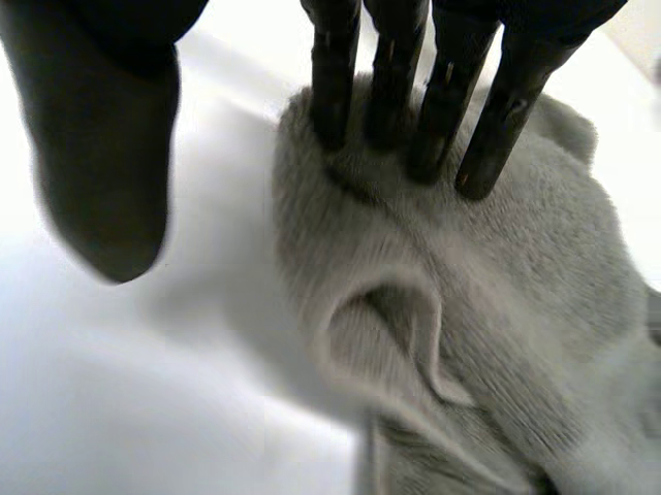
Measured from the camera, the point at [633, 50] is seventy-one centimetres away.
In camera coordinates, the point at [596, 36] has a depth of sixty-seven centimetres.
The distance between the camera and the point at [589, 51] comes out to sixty-two centimetres.
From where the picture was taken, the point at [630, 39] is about sixty-nine centimetres away.
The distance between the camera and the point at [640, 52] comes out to seventy-one centimetres.
